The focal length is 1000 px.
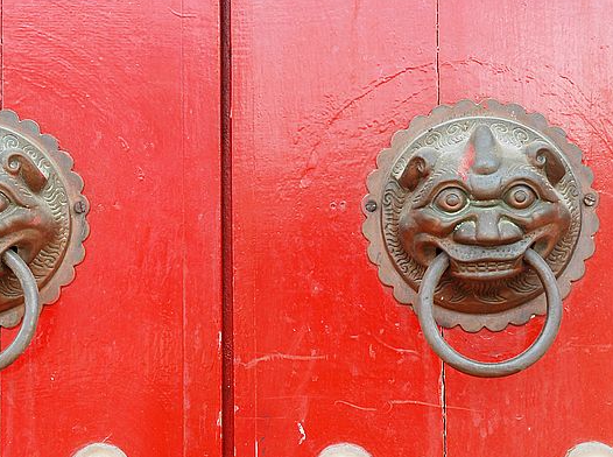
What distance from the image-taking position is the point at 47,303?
0.91 meters

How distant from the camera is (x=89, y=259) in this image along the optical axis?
3.00 feet

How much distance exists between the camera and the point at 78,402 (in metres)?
0.91

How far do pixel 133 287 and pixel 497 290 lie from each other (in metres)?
0.33

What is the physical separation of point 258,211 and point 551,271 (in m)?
0.27

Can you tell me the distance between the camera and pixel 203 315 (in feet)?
3.01

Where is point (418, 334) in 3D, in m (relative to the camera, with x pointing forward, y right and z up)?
(0.92, 0.10, -0.10)

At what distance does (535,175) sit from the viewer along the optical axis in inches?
34.1

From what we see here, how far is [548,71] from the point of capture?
0.94 m

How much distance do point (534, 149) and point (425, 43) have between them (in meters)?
0.14

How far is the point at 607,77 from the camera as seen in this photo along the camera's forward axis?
37.0 inches

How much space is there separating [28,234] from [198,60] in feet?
0.73

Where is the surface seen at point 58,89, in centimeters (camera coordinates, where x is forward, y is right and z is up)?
(92, -23, 13)

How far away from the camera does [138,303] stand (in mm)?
917

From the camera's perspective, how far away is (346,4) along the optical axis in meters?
0.93

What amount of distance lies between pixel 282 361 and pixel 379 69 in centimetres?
28

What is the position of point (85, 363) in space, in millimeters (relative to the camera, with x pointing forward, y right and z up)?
(912, -203, -124)

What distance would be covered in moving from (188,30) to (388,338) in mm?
338
